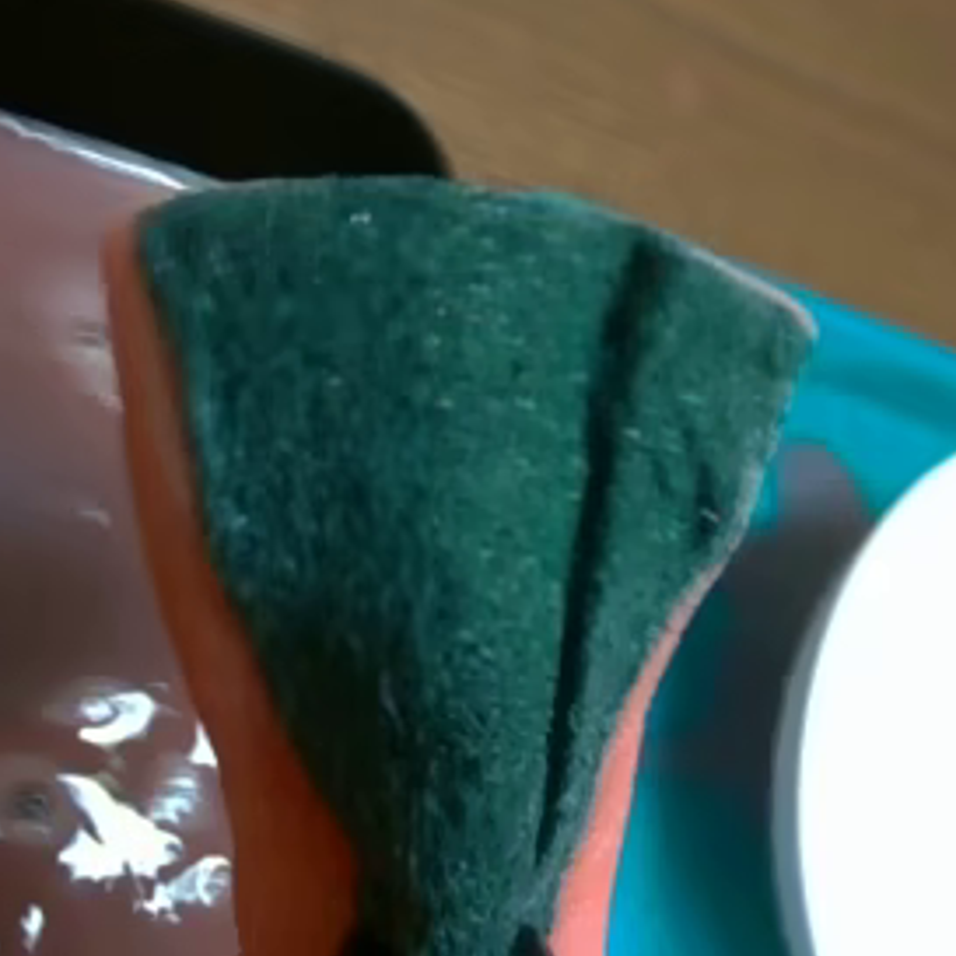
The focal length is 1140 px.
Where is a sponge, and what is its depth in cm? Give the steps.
Location: (485, 372)
Opposite edges: (246, 634), (743, 516)
Size in pixels = sqrt((743 - 246)^2 + (634 - 516)^2) = 511 px
Actual size ≈ 4.0 cm
Distance from the camera = focal length * actual size / size in pixels = 1140 * 4.0 / 511 = 8.9 cm
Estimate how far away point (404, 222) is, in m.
0.085
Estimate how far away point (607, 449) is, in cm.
8.6
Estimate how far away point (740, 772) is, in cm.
27.4
